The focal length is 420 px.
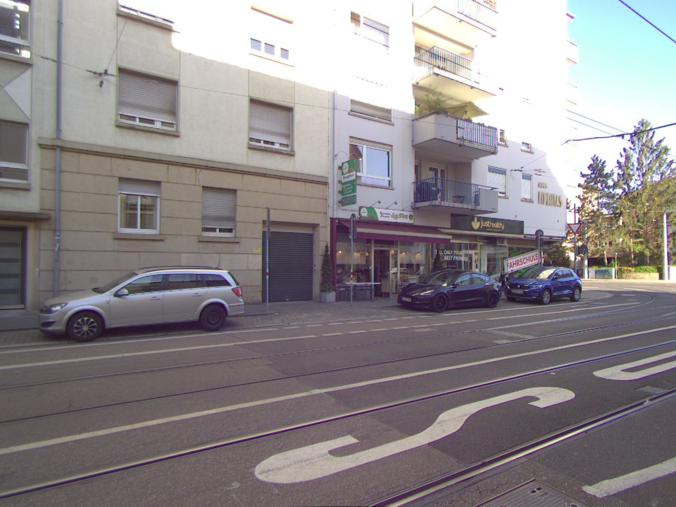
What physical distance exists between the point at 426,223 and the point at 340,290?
18.0 ft

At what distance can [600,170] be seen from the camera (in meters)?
56.8

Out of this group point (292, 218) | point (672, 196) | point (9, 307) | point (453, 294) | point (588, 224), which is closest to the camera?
point (9, 307)

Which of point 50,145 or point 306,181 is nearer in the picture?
point 50,145

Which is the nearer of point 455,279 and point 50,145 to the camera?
point 50,145

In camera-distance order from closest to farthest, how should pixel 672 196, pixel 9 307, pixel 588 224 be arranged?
pixel 9 307 < pixel 672 196 < pixel 588 224

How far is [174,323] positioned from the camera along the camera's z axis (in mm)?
10649

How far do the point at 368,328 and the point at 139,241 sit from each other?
799 centimetres

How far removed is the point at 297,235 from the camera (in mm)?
16347

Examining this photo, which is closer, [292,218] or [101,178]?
[101,178]

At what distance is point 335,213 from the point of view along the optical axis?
17.0 metres

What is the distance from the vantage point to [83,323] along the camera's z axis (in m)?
8.88

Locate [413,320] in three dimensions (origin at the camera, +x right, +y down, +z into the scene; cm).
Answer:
(209, 176, 1139)

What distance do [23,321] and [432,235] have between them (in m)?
14.8

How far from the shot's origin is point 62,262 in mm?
11944

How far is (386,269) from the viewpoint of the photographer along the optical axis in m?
20.0

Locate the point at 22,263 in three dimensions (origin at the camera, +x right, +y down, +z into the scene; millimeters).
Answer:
(-8871, 273, 11852)

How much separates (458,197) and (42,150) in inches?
698

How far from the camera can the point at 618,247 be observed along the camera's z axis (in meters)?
59.6

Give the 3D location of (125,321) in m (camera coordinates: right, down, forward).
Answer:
(-4.72, 1.46, 9.33)

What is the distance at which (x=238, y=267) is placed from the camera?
14.7 meters

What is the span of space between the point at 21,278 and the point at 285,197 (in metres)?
8.38

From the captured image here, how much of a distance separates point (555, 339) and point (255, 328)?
666 centimetres
